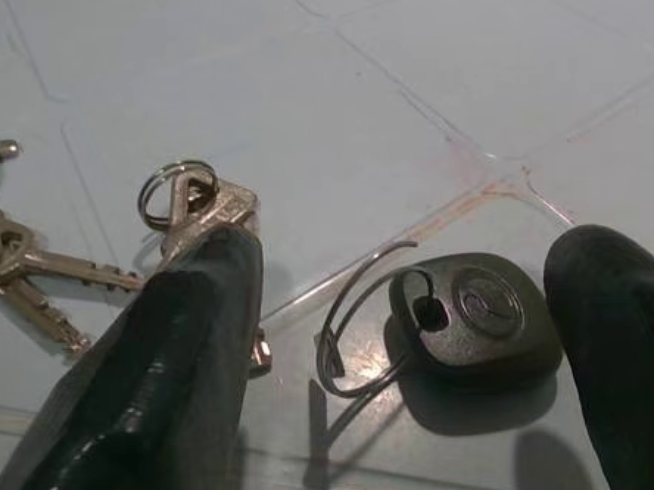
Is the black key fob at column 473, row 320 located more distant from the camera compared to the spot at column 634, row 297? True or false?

True.

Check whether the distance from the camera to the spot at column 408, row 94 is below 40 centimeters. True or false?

True.

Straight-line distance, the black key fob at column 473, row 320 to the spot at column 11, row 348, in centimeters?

9.0 centimeters.

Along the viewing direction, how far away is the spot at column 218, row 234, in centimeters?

10.6 centimeters.

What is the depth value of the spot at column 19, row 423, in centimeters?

10.9 centimeters.

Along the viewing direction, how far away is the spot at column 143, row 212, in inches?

5.6 inches.

